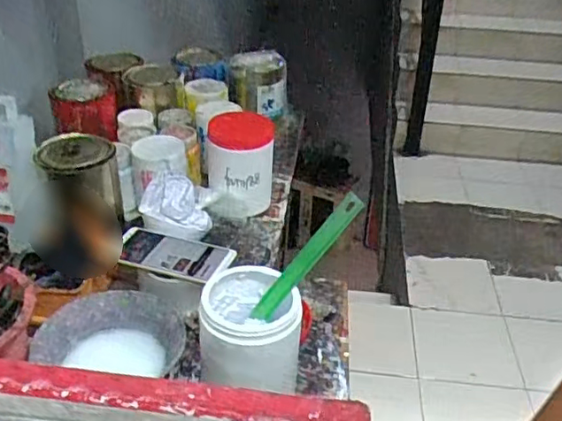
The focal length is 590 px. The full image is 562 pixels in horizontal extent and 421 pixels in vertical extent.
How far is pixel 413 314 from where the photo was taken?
1929 mm

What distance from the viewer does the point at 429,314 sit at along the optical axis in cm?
193.4

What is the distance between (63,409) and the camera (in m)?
0.41

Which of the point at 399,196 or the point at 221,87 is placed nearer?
the point at 221,87

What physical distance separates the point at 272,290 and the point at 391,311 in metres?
1.40

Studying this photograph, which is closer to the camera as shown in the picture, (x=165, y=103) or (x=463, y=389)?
(x=165, y=103)

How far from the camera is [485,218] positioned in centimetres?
242.2

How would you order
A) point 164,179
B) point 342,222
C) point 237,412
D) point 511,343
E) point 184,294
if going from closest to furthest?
point 237,412 → point 342,222 → point 184,294 → point 164,179 → point 511,343

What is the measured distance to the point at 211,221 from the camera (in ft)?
2.90

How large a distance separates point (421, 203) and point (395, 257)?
0.50 metres

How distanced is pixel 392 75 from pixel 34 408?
2.54 m

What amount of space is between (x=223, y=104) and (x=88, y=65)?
0.30 metres

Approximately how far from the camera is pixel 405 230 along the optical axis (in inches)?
94.82

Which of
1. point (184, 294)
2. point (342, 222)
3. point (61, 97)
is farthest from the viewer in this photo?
point (61, 97)

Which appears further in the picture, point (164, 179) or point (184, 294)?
point (164, 179)

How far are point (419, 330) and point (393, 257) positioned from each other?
1.02m

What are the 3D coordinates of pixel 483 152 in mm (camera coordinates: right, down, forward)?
(955, -273, 2784)

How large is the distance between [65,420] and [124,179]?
0.54 m

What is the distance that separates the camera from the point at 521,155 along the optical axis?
108.61 inches

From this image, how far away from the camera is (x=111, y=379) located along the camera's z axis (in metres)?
0.43

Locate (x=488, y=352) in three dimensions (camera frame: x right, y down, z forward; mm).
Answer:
(670, 458, 1903)

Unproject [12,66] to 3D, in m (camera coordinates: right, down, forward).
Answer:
(-0.492, -0.264, 1.083)

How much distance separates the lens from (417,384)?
5.480 ft
